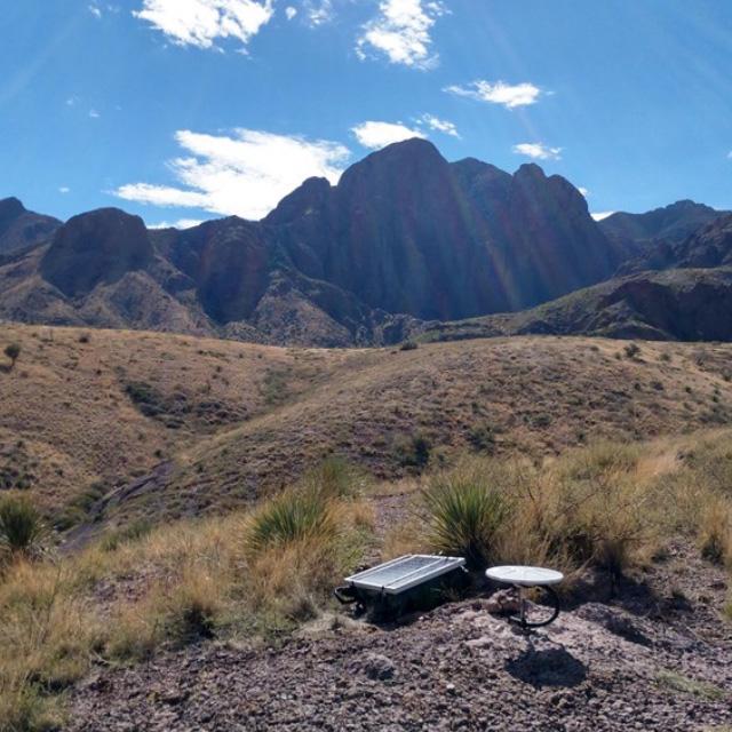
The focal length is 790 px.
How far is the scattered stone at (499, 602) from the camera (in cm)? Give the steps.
Edges: (483, 604), (519, 604)
Physical size ≈ 28.8 cm
Size in pixels = 519 - 483 = 36 px
Depth = focal length · physical size / size in pixels = 790 · 28.8 / 36 = 632.0 cm
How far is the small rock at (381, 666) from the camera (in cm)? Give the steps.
Edges: (364, 668), (395, 668)
Physical size ≈ 21.2 cm
Size in pixels = 395 - 364 = 31 px
Depth = focal length · physical size / size in pixels = 790 · 21.2 / 31 = 540.3 cm
